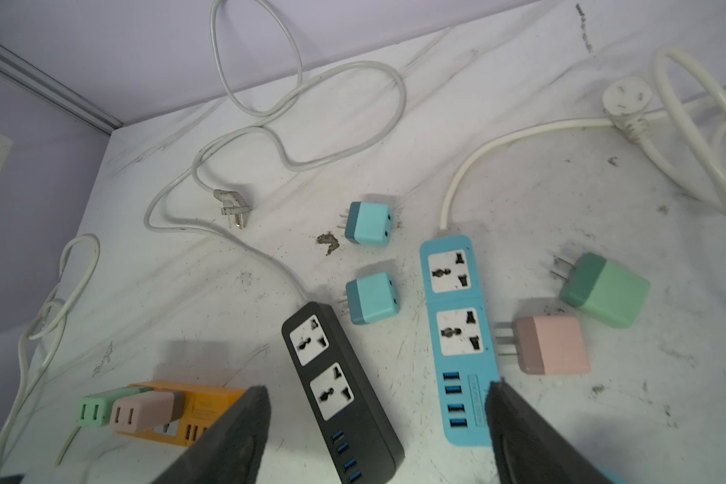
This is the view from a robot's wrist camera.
Before grasping, the arm should get the orange strip @ column 198, row 407 into the image centre. Should the camera yaw left or right? left
Starting from the centre of the picture, which direction leads toward the orange strip @ column 198, row 407, left or right? left
